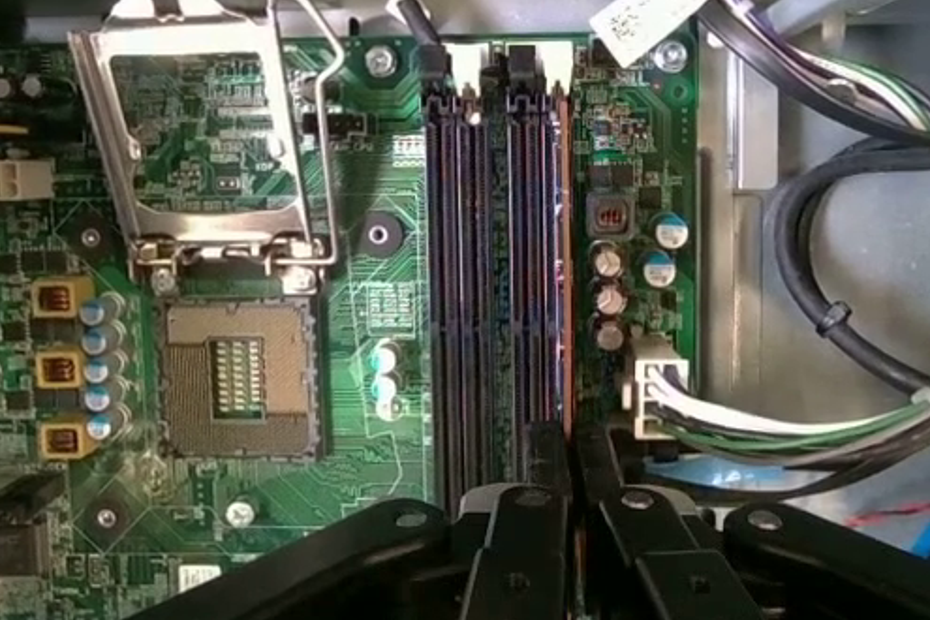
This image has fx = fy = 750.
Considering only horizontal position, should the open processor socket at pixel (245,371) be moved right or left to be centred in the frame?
right
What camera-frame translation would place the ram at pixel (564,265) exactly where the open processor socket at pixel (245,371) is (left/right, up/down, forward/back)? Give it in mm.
left 82, down 28 and forward 14
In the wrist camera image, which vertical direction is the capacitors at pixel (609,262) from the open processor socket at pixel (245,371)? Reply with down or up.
up
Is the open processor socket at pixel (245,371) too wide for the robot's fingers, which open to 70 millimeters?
No
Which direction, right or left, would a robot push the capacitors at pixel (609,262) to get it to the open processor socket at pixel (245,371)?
left
